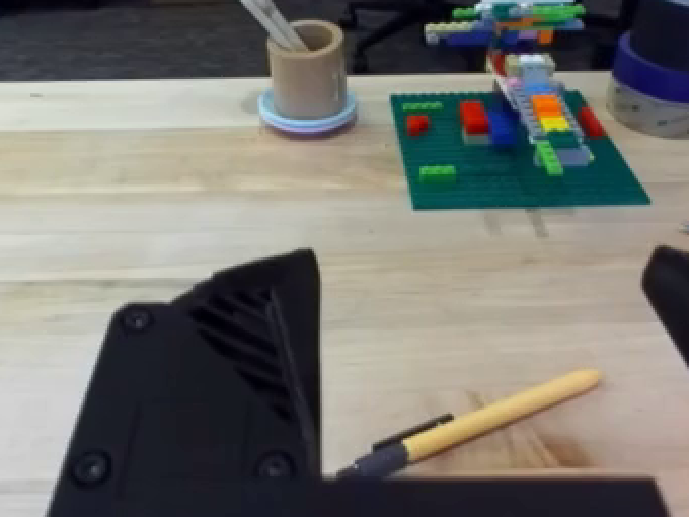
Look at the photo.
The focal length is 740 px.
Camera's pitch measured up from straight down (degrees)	50 degrees
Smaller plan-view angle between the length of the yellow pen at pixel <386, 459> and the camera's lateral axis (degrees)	25 degrees
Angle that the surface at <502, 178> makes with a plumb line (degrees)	86 degrees
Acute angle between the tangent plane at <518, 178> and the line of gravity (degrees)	84 degrees
